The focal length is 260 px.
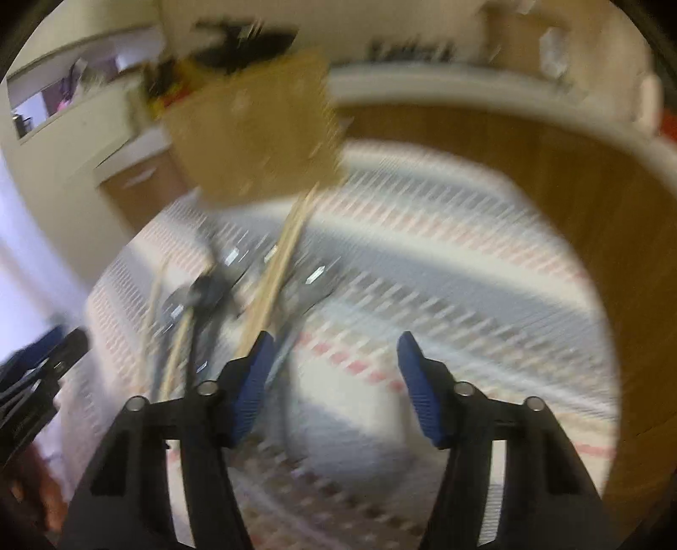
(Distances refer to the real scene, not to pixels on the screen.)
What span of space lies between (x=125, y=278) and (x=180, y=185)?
0.35 meters

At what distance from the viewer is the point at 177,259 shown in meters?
0.27

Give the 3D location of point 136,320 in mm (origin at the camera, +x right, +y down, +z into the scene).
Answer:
(-226, 52, 226)

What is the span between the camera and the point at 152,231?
0.34 metres

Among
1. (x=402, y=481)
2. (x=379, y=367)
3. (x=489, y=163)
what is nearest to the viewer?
(x=402, y=481)

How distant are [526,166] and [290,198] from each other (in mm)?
451

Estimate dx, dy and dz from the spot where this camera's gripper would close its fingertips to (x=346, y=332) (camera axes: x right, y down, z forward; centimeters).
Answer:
(0.5, 0.2, 4.5)

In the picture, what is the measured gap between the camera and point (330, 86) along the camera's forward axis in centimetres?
32.9

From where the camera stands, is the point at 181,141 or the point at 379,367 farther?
the point at 181,141

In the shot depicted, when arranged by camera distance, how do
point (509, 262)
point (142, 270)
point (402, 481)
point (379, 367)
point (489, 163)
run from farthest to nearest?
point (489, 163)
point (142, 270)
point (509, 262)
point (379, 367)
point (402, 481)

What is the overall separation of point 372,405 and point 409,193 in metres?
0.20

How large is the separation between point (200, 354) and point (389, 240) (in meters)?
0.18

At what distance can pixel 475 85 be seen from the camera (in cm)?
28.1

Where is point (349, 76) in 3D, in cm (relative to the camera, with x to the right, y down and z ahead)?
(1.9, -30.2, 31.3)

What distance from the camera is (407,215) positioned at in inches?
9.19

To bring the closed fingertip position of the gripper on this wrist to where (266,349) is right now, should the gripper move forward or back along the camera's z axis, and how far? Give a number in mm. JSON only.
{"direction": "back", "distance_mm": 21}

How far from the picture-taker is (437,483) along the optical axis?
101 millimetres

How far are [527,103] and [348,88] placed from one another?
30.4 cm

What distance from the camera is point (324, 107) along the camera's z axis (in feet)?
0.68

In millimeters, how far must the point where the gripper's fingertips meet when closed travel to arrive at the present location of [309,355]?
48

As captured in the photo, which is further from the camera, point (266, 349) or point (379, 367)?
point (379, 367)

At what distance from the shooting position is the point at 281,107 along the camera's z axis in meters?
0.20

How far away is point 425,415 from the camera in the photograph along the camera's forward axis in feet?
0.25

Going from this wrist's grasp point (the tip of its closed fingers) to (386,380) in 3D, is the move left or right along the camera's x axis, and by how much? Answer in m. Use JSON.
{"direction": "right", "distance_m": 0.029}

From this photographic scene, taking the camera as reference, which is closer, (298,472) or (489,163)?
(298,472)

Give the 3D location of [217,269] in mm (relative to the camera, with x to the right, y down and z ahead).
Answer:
(-121, -6, 243)

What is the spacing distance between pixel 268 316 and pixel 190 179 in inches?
8.17
